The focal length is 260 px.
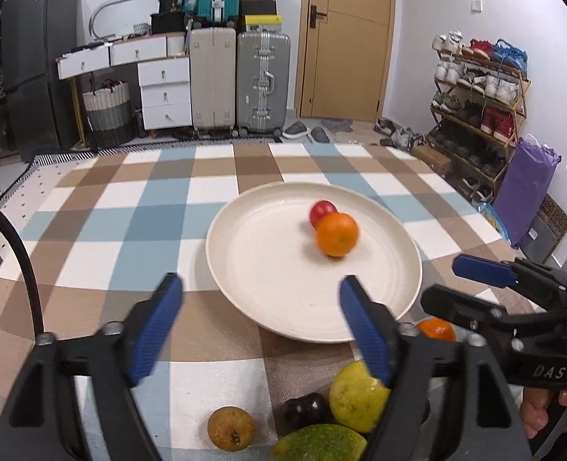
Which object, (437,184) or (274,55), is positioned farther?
(274,55)

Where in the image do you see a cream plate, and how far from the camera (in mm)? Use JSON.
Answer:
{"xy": [260, 281], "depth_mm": 245}

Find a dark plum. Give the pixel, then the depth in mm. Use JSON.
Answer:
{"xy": [305, 409], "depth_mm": 138}

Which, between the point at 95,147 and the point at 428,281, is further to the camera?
the point at 95,147

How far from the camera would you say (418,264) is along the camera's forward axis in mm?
241

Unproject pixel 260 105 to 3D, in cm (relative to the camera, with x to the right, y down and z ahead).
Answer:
(-15.4, -90.1, 168.9)

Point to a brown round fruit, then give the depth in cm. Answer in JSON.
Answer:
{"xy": [231, 427], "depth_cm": 12.0}

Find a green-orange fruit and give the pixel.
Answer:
[318,453]

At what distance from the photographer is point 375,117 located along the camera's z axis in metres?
2.470

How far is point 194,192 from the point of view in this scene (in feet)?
1.163

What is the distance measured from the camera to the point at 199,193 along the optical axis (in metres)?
0.354

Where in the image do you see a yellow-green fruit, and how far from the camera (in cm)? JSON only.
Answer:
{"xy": [357, 397], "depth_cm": 12.5}

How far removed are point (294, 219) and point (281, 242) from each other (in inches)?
1.74

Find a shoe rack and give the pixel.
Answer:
[480, 114]

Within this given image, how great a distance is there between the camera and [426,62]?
1.690m

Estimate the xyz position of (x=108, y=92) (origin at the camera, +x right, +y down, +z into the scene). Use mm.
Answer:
(-1281, -999, 1352)

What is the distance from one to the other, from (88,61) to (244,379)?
2135 millimetres

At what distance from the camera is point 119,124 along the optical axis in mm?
1557

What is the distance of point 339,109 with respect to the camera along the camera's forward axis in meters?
2.354

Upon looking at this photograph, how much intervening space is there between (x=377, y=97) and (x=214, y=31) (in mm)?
1796

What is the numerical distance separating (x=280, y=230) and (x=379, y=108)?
2.685m

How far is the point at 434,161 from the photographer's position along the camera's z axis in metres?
1.543

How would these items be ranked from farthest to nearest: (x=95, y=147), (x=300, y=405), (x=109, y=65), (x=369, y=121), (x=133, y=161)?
(x=369, y=121)
(x=95, y=147)
(x=109, y=65)
(x=133, y=161)
(x=300, y=405)
